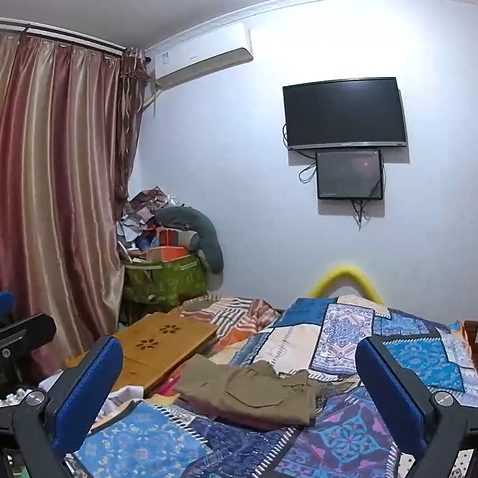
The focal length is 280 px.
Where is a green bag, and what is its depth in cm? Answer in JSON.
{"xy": [172, 282], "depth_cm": 174.4}
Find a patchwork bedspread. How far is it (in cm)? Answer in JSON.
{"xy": [172, 477], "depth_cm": 34.2}
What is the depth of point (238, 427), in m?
0.466
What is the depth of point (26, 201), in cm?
129.6
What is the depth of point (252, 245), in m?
1.910
